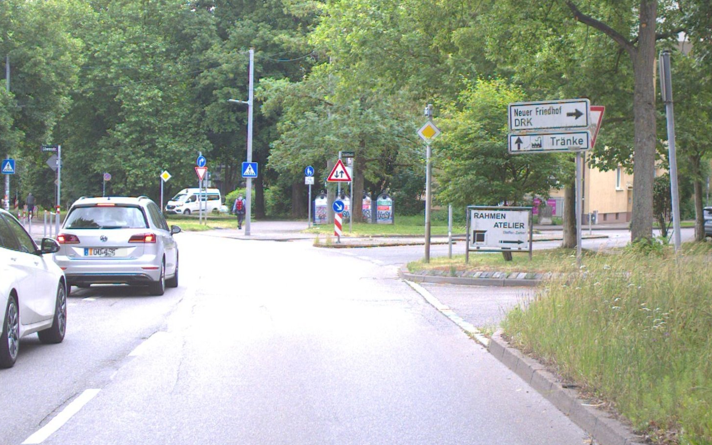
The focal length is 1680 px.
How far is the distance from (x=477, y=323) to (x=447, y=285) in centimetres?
917

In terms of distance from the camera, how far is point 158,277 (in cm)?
2600

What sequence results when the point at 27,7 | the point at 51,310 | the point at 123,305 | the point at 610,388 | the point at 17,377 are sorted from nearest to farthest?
1. the point at 610,388
2. the point at 17,377
3. the point at 51,310
4. the point at 123,305
5. the point at 27,7

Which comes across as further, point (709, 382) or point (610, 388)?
point (610, 388)

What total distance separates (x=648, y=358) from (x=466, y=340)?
6.85 metres

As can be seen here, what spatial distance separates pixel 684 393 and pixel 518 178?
2546cm

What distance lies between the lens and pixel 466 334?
19991mm

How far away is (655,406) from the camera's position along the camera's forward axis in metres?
10.7

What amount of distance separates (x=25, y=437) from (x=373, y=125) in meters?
61.1

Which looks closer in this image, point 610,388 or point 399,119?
point 610,388

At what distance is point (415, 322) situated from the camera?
21794 millimetres

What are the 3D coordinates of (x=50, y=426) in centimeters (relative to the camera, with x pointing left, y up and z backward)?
(210, -139, -1154)

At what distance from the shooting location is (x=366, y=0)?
47.2 metres

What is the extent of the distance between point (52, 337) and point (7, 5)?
5481 centimetres

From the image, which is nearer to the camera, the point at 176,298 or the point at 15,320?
the point at 15,320

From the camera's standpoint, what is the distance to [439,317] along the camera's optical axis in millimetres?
23113

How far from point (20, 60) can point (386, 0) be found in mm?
26679

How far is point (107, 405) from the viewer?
12.4 metres

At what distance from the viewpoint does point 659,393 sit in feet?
35.1

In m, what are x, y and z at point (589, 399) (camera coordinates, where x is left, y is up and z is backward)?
(-1.70, -1.28, -12.25)

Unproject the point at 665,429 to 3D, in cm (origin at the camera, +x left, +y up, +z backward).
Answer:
(-184, -122, -1004)

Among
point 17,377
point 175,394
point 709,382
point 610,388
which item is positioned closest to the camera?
point 709,382

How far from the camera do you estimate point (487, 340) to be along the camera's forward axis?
61.1 ft
